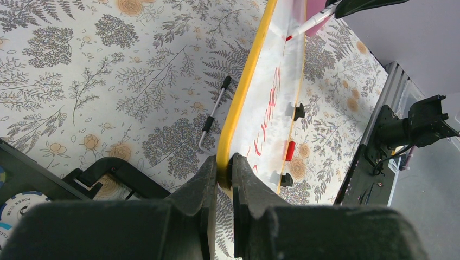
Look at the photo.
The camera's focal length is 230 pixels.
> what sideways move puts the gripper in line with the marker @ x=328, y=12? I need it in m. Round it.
0.11 m right
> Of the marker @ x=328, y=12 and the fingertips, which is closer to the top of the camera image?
the marker @ x=328, y=12
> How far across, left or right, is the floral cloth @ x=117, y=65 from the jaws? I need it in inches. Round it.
7 in left
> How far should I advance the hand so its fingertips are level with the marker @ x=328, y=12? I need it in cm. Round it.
approx. 17 cm
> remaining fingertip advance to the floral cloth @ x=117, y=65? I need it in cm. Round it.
approx. 22 cm
